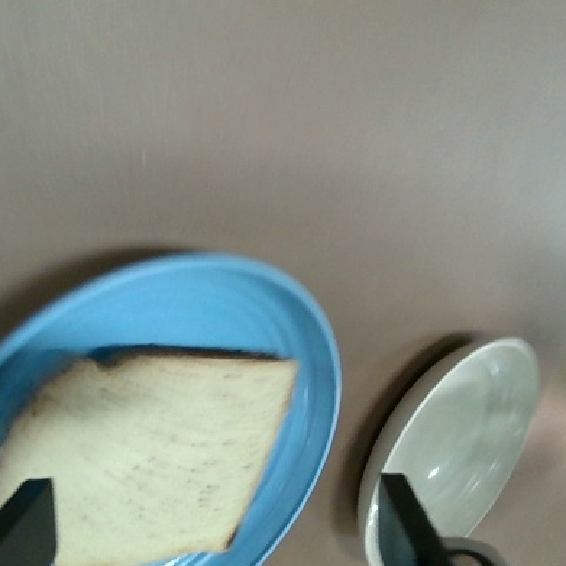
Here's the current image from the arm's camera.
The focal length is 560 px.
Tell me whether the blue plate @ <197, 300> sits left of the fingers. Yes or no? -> yes
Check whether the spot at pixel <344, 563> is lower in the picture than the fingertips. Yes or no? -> yes
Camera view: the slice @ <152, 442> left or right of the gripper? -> left
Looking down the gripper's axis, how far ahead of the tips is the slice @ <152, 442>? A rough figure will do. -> 0.07 m
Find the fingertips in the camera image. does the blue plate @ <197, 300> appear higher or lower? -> higher
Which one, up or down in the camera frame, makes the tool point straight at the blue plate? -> up
